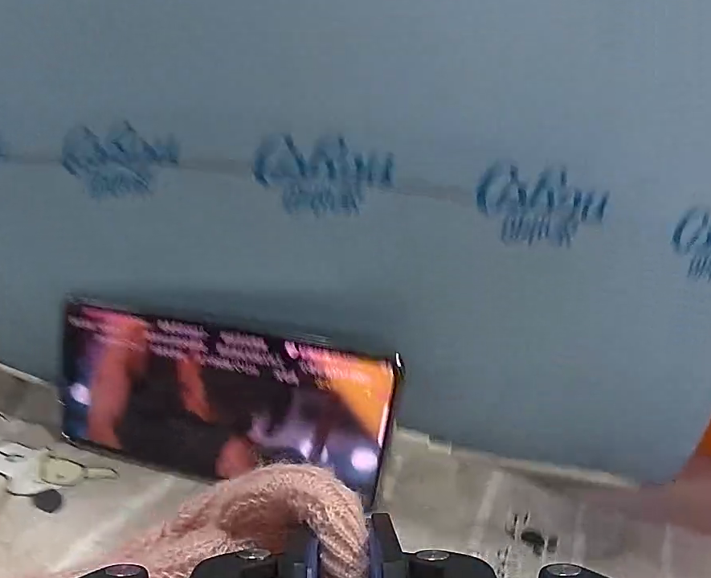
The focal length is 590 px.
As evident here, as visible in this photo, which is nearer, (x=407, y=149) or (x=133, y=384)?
(x=407, y=149)

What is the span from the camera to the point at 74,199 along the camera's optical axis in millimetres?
253

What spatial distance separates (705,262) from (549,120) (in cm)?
9.5

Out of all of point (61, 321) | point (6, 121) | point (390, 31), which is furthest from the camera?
point (61, 321)

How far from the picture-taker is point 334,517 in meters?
0.121

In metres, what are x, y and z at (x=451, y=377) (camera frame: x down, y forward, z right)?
(0.039, 0.268, 0.044)

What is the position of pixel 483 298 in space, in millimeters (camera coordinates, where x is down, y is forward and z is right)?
(3, 254, 54)

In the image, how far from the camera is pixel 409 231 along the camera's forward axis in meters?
0.246

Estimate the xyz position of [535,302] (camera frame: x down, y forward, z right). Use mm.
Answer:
(4, 252, 77)

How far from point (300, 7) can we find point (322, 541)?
0.621 ft

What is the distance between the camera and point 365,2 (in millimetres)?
212

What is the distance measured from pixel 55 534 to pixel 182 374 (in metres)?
0.091

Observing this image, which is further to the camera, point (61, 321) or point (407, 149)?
point (61, 321)

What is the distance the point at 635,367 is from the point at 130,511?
0.234 m

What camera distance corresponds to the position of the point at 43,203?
0.837 ft

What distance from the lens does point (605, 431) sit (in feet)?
0.891

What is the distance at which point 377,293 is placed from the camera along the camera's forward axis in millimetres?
257

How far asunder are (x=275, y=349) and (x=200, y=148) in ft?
0.297

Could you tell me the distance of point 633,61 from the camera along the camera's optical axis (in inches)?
8.23

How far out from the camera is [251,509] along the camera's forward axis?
133 millimetres

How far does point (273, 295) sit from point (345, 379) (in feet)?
0.160

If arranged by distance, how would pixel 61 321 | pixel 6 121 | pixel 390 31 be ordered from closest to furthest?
pixel 390 31 < pixel 6 121 < pixel 61 321

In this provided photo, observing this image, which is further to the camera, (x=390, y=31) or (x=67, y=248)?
(x=67, y=248)
